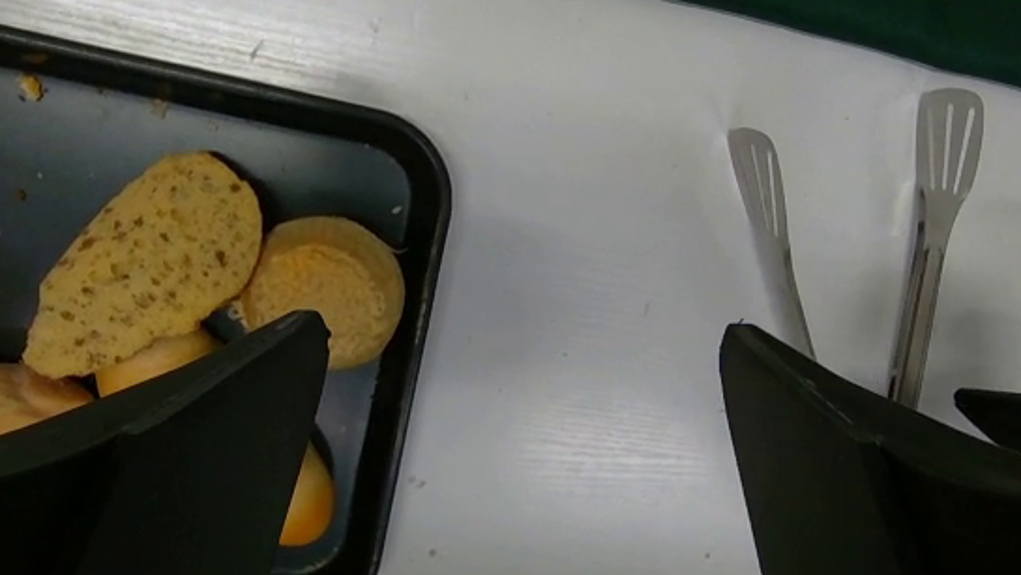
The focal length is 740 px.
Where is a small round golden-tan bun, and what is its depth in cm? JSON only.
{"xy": [321, 263], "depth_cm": 29.0}
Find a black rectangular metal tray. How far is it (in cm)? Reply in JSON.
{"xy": [38, 167], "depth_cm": 28.9}
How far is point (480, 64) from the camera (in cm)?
33.0
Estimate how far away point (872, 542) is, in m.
0.084
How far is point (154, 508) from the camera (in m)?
0.084
